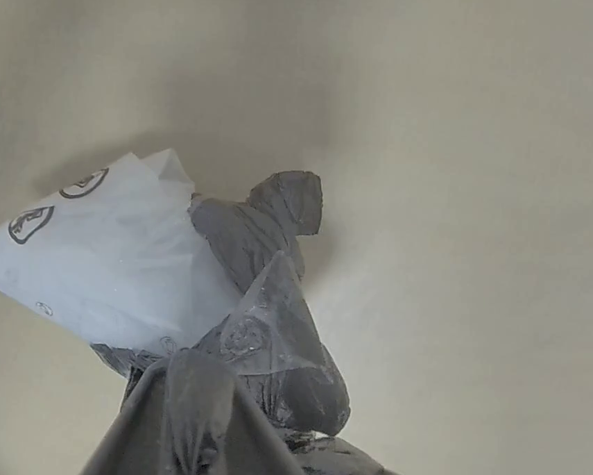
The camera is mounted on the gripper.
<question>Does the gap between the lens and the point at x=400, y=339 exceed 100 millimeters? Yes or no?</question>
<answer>Yes</answer>
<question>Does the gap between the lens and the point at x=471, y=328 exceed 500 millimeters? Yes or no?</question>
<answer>No</answer>
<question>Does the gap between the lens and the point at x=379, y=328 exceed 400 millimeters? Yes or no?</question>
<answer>No</answer>
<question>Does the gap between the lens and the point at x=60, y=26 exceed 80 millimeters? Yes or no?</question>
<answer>Yes</answer>
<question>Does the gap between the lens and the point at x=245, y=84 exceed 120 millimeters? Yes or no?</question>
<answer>Yes</answer>
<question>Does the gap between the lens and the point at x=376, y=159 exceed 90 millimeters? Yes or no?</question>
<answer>Yes</answer>
